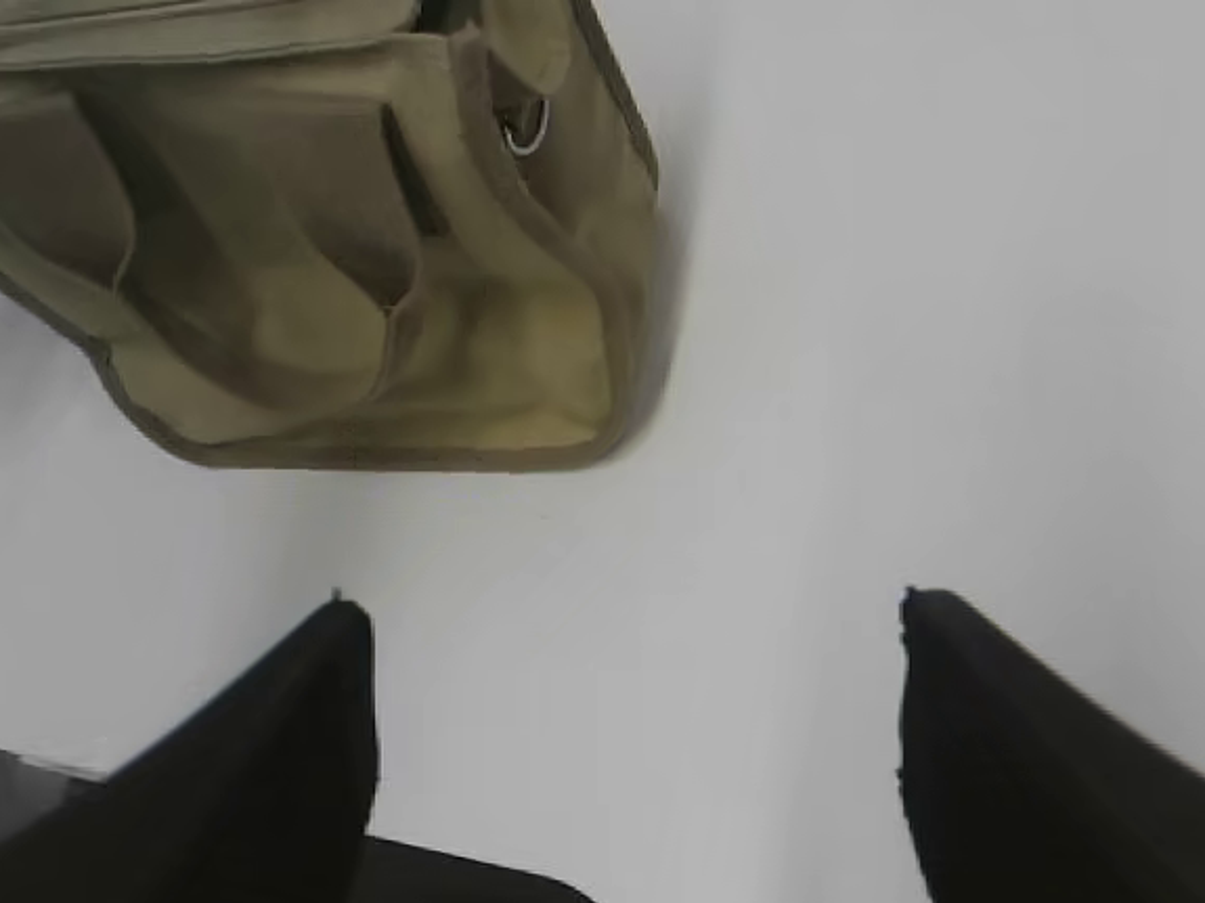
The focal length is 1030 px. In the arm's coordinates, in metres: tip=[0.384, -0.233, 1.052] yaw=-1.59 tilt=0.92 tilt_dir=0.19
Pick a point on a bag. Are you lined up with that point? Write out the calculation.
Bag: pixel (351, 273)
Spot straight below the gripper: (834, 882)
Error right in the picture ≈ -0.138 m
Error up in the picture ≈ 0.191 m
Picture right, in the arm's axes = (cos(yaw), sin(yaw)) = (cos(-1.59), sin(-1.59)) = (-0.019, -1.000)
Picture up, in the arm's axes = (-sin(yaw), cos(yaw)) = (1.000, -0.019)
Move = error right × picture right + error up × picture up = -0.138 × (-0.019, -1.000) + 0.191 × (1.000, -0.019) = (0.194, 0.134) m
New position = tip + move = (0.384, -0.233) + (0.194, 0.134) = (0.578, -0.099) m
Distance to move = √(0.194² + 0.134²) = 0.236 m
Lined up (within 0.02 m)? 0.236 ≥ 0.02, so no
